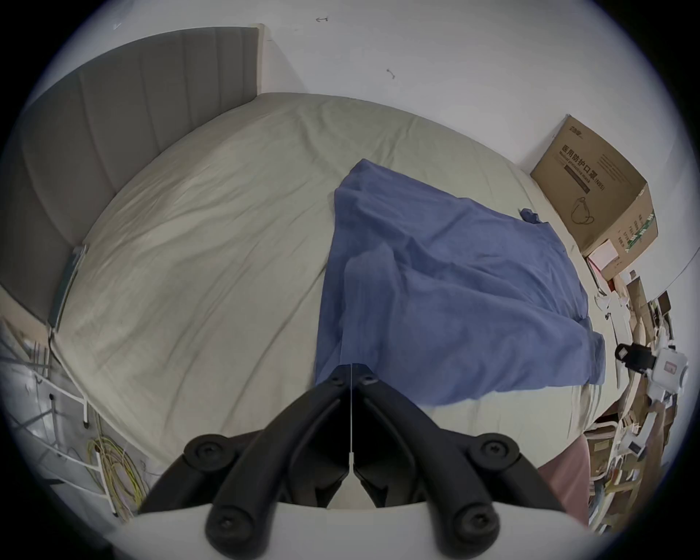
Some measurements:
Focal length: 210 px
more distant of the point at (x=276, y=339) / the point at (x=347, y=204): The point at (x=347, y=204)
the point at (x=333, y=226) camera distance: 25.2cm
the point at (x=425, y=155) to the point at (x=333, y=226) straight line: 37.3cm
